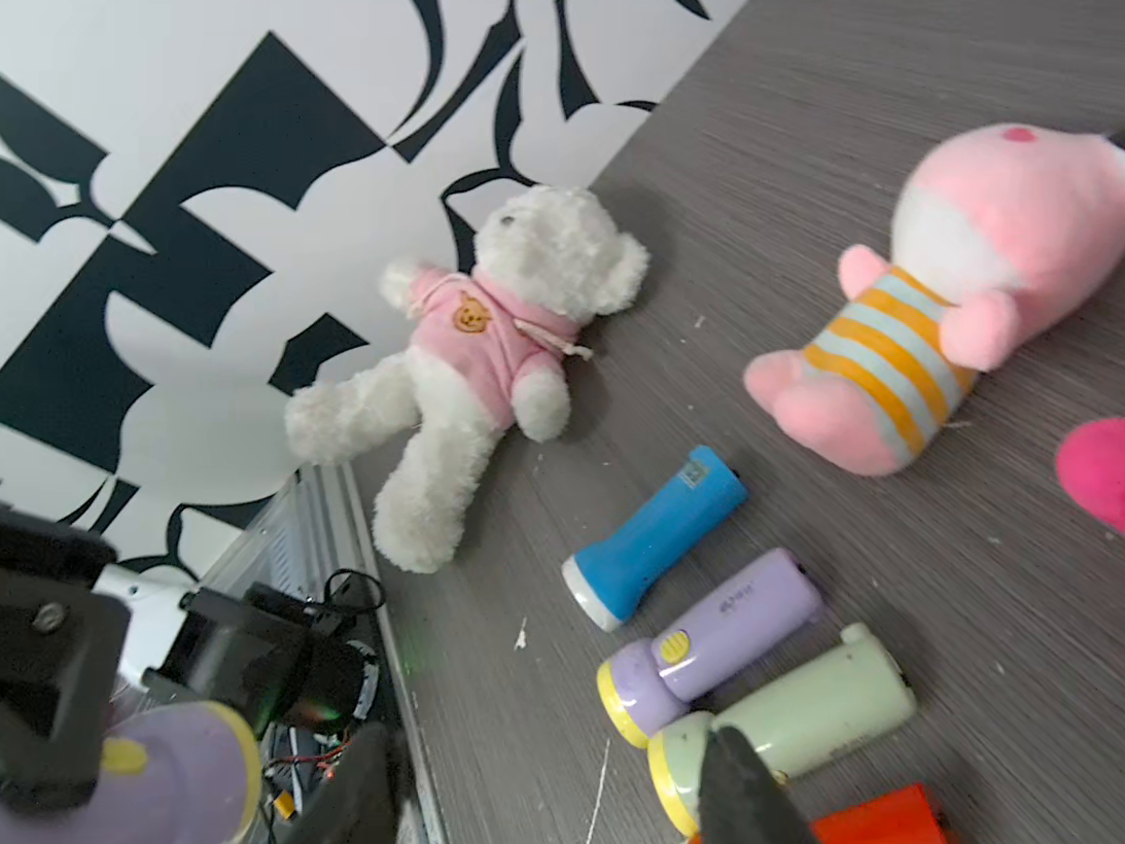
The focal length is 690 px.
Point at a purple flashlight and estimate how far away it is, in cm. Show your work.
Position in the image: (767, 600)
Endpoints: (610, 715), (800, 568)
Apparent span = sqrt((800 - 610)^2 + (715 - 568)^2) = 240 px
True span ≈ 12.0 cm
Depth = focal length * true span / apparent span = 690 * 12.0 / 240 = 34.5 cm
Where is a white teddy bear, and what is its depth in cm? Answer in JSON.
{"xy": [479, 373], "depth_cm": 53.6}
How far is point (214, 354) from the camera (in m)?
0.689
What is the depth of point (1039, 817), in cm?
26.8
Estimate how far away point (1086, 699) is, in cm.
27.7
